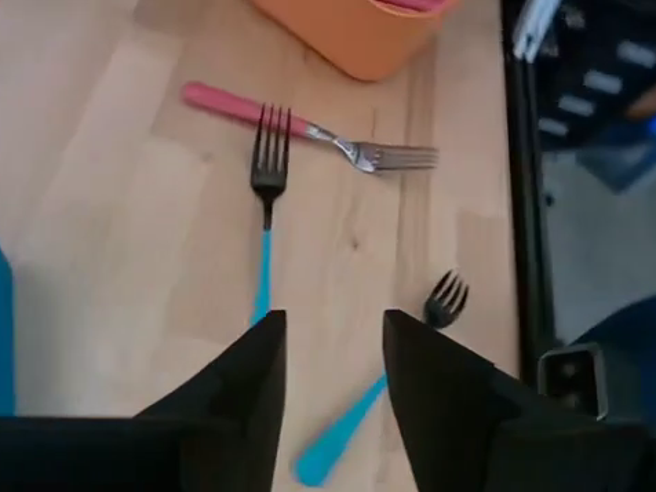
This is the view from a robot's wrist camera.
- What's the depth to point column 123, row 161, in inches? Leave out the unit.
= 11.4
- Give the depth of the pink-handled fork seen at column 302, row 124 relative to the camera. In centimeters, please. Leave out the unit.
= 33.2
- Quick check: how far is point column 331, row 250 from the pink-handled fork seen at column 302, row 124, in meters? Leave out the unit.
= 0.099
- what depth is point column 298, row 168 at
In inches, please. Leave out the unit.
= 12.8
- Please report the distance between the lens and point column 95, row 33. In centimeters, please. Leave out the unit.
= 32.7
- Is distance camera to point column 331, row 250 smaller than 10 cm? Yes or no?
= No.
